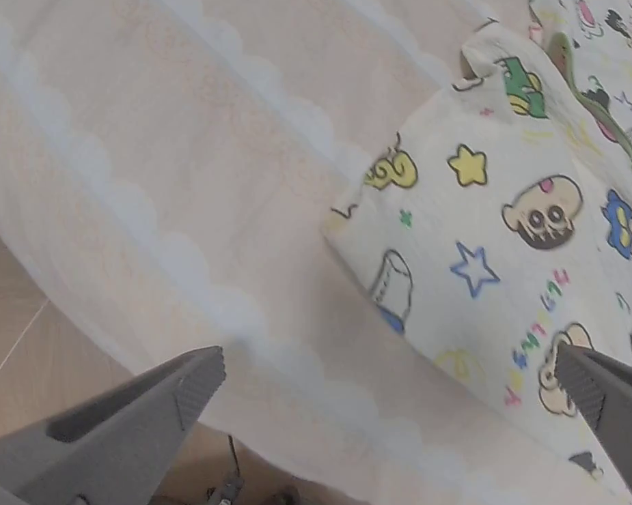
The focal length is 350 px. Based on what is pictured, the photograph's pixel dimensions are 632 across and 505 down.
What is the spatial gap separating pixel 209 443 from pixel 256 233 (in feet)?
1.69

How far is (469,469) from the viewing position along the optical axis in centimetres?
15.3

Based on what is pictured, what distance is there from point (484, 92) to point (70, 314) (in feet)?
0.78

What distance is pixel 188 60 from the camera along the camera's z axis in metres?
0.14

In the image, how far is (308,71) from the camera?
15.0 cm

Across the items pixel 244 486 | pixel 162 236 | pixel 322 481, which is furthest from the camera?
pixel 244 486

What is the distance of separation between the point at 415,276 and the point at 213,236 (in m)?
0.08

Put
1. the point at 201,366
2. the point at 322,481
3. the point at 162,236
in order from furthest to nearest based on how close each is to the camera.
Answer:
the point at 322,481 > the point at 162,236 > the point at 201,366

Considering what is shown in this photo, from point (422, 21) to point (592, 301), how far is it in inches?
7.43

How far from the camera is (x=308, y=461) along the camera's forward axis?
160 millimetres

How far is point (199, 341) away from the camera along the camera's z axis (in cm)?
14.2

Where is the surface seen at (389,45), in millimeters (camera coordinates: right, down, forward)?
(36, -107, 160)

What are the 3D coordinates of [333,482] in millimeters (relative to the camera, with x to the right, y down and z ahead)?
(4, 114, 166)

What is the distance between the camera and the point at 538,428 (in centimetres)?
15.6

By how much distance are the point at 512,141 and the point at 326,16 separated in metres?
0.12

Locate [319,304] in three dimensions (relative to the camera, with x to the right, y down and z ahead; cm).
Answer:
(0.1, 2.1, 14.3)

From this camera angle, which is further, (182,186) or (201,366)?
(182,186)

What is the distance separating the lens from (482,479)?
0.508ft

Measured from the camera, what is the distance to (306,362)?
5.62 inches

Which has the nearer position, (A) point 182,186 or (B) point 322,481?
(A) point 182,186

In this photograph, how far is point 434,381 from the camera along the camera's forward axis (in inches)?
5.87

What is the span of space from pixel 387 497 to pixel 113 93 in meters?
0.23
